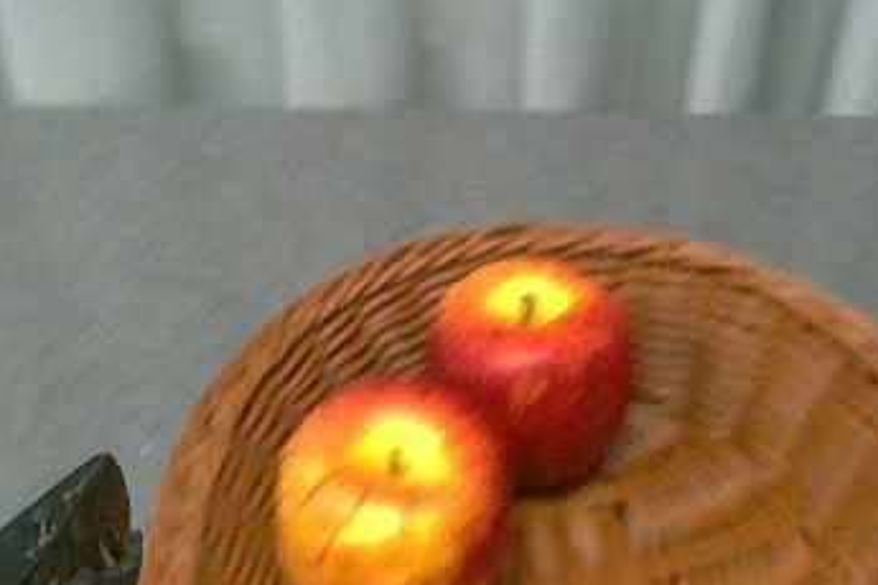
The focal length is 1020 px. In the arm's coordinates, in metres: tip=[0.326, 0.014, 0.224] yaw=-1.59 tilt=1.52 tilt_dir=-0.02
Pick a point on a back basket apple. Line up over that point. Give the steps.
Back basket apple: at (533, 367)
Where the gripper would land: below the picture
Gap right in the picture ≈ 0.019 m
Gap up in the picture ≈ 0.166 m
Picture right, in the arm's axes = (cos(yaw), sin(yaw)) = (cos(-1.59), sin(-1.59)) = (-0.019, -1.000)
Picture up, in the arm's axes = (-sin(yaw), cos(yaw)) = (1.000, -0.019)
Move = gap right · picture right + gap up · picture up = 0.019 · (-0.019, -1.000) + 0.166 · (1.000, -0.019) = (0.166, -0.022) m
Target = tip + move = (0.326, 0.014) + (0.166, -0.022) = (0.492, -0.008) m
Distance to move = √(0.166² + (-0.022)²) = 0.167 m
Already lined up (within 0.02 m)? 0.167 ≥ 0.02, so no
